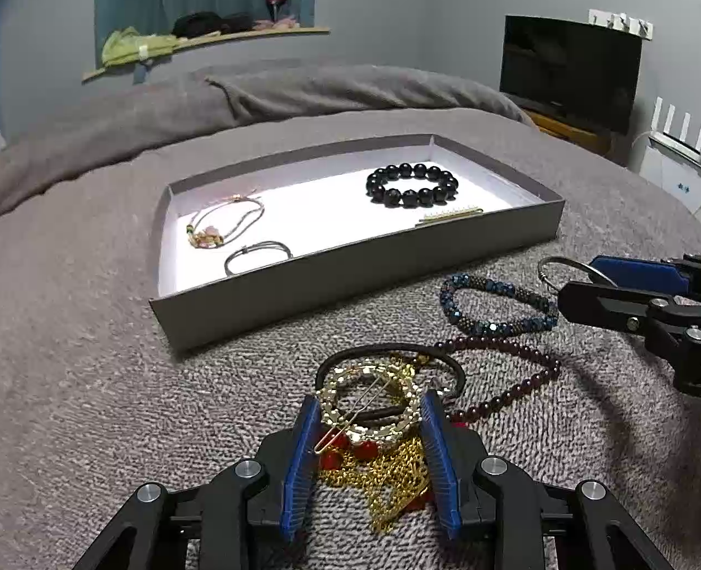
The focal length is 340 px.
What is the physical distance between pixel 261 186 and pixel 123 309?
0.576 ft

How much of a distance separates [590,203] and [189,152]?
0.583 metres

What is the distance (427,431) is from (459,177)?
304 mm

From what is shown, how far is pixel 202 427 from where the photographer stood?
0.409 feet

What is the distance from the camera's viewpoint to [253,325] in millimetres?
168

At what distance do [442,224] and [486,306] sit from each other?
0.170 feet

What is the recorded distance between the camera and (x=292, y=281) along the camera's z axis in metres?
0.164

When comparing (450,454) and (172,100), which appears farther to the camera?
(172,100)

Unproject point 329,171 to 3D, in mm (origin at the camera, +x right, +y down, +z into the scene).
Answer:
(-22, -117, 335)

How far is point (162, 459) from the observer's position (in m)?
0.111

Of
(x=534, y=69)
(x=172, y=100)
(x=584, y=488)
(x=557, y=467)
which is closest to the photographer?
(x=584, y=488)

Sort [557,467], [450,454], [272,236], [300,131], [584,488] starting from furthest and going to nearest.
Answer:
1. [300,131]
2. [272,236]
3. [557,467]
4. [450,454]
5. [584,488]

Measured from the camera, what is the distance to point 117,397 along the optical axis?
137 millimetres

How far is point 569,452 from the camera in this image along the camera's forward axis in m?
0.103

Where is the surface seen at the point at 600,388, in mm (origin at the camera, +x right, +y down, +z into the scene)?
(120, 47, 125)

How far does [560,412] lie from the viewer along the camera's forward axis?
11.8cm

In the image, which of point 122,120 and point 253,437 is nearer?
point 253,437

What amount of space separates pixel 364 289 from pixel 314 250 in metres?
0.061

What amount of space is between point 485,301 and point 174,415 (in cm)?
17.2

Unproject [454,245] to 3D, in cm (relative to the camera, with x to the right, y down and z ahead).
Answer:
(6.2, -2.4, 19.7)

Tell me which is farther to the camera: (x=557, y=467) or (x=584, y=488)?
(x=557, y=467)

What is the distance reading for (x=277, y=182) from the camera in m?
0.319

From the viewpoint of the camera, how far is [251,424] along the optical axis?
0.125 metres
